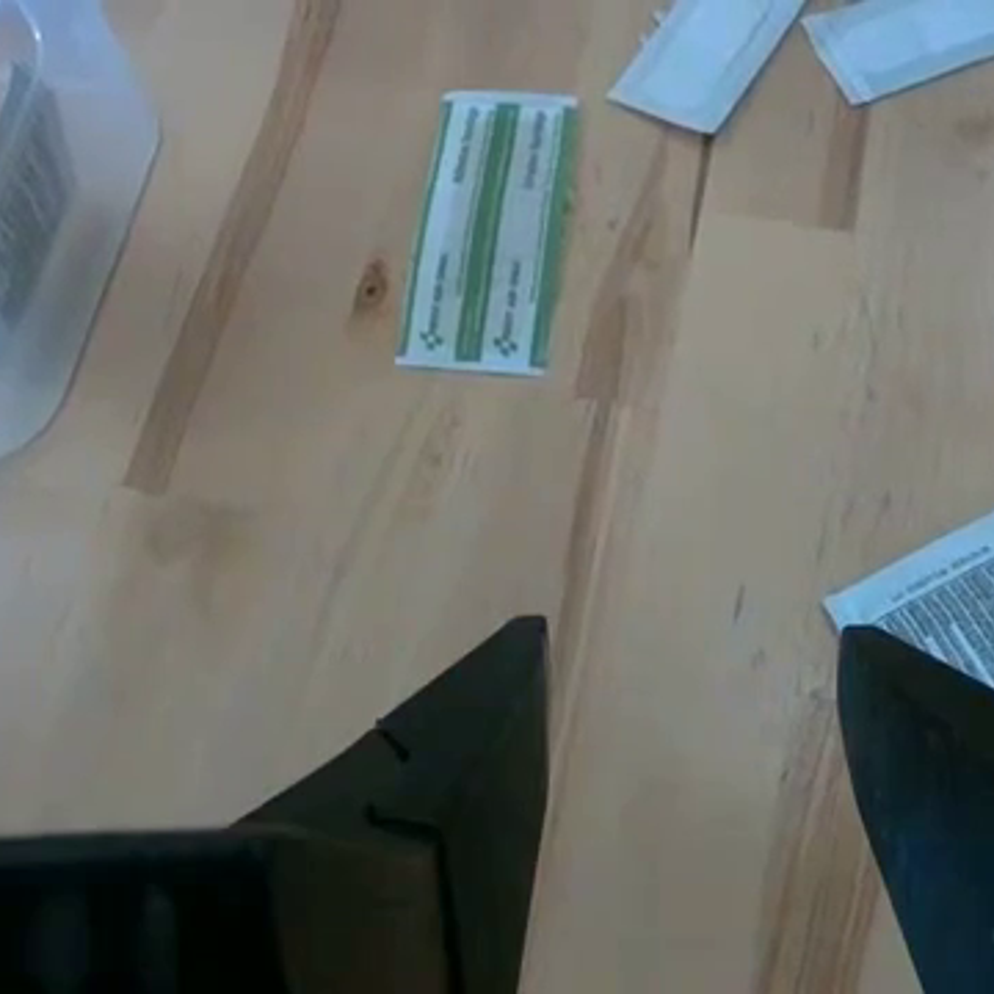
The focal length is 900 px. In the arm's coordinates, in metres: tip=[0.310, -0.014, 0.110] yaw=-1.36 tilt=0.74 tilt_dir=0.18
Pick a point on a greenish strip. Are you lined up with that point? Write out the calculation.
Greenish strip: at (501, 136)
Spot straight below the gripper: (658, 758)
Error right in the image ≈ -0.043 m
Error up in the image ≈ 0.172 m
Image right, in the arm's axes = (cos(yaw), sin(yaw)) = (cos(-1.36), sin(-1.36)) = (0.209, -0.978)
Image up, in the arm's axes = (-sin(yaw), cos(yaw)) = (0.978, 0.209)
Move = error right × image right + error up × image up = -0.043 × (0.209, -0.978) + 0.172 × (0.978, 0.209) = (0.159, 0.078) m
Goal = tip + move = (0.310, -0.014) + (0.159, 0.078) = (0.469, 0.064) m
Length of the move = √(0.159² + 0.078²) = 0.177 m
Lined up (within 0.02 m)? 0.177 ≥ 0.02, so no
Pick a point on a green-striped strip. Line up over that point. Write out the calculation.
Green-striped strip: at (570, 114)
Spot straight below the gripper: (658, 758)
Error right in the image ≈ -0.023 m
Error up in the image ≈ 0.180 m
Image right, in the arm's axes = (cos(yaw), sin(yaw)) = (cos(-1.36), sin(-1.36)) = (0.209, -0.978)
Image up, in the arm's axes = (-sin(yaw), cos(yaw)) = (0.978, 0.209)
Move = error right × image right + error up × image up = -0.023 × (0.209, -0.978) + 0.180 × (0.978, 0.209) = (0.171, 0.060) m
Goal = tip + move = (0.310, -0.014) + (0.171, 0.060) = (0.481, 0.046) m
Length of the move = √(0.171² + 0.060²) = 0.181 m
Lined up to begin with (within 0.02 m)? 0.181 ≥ 0.02, so no
